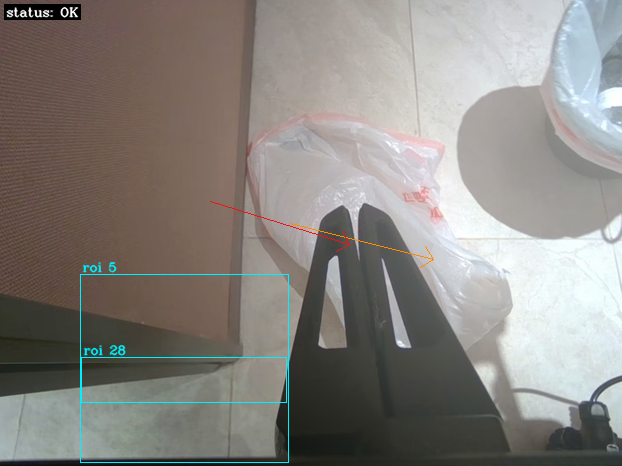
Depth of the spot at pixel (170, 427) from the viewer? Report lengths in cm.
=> 61.5 cm, roughly.
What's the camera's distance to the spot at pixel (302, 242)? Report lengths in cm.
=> About 57.1 cm from the camera.
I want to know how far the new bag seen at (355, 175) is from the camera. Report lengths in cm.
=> I'd estimate 63.4 cm.
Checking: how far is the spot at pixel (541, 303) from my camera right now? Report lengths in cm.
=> About 66.5 cm from the camera.
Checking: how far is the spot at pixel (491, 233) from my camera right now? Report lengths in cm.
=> I'd estimate 70.1 cm.
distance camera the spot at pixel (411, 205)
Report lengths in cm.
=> 64.2 cm.
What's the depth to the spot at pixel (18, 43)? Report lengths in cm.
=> The camera is 21.3 cm from the spot at pixel (18, 43).
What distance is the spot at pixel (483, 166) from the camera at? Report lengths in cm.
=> Its depth is about 74.3 cm.
